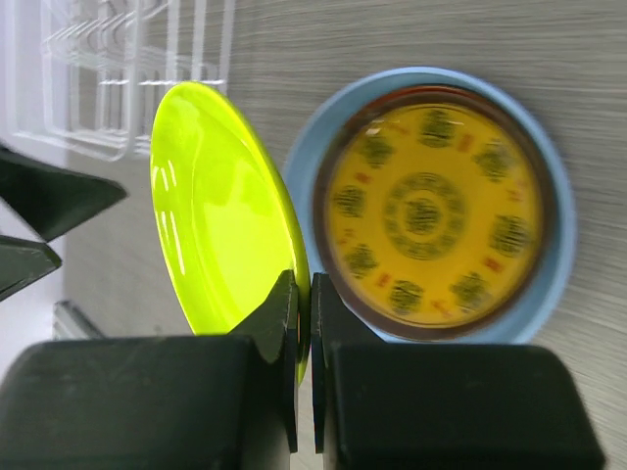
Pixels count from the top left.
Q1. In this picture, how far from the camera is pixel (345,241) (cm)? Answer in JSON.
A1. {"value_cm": 27.6}

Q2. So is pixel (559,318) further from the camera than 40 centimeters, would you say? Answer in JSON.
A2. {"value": false}

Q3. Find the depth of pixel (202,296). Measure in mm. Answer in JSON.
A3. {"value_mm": 227}

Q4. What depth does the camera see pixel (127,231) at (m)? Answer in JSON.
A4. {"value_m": 0.537}

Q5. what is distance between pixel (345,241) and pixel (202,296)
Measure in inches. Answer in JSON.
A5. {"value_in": 4.2}

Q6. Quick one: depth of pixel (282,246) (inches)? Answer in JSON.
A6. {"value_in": 6.6}

